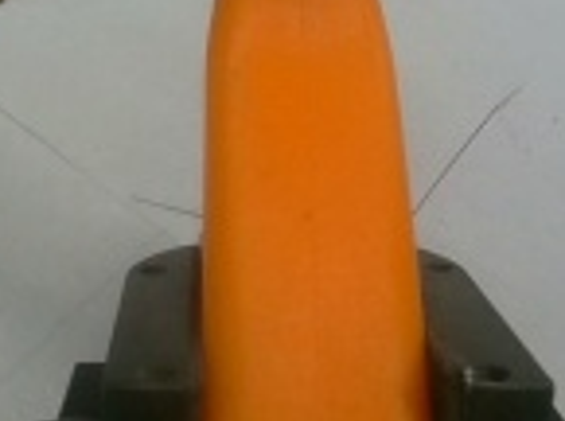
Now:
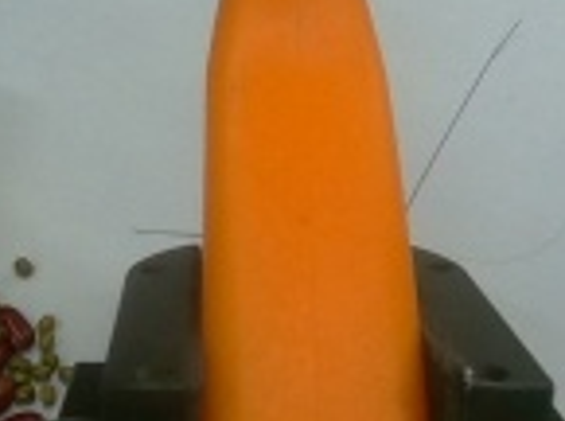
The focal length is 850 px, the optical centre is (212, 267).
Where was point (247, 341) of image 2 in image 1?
moved
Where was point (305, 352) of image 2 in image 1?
moved
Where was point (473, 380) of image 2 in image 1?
on the gripper
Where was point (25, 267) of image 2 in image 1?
out of view
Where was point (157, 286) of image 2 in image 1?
on the gripper
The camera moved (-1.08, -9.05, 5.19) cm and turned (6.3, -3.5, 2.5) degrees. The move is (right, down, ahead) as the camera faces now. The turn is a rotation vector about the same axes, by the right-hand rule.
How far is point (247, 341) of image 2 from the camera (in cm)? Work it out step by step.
In image 1: it moved, so can't triangulate
Depth by eye ≈ 8.7 cm
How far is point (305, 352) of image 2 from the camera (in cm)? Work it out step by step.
In image 1: it moved, so can't triangulate
Depth by eye ≈ 8.6 cm
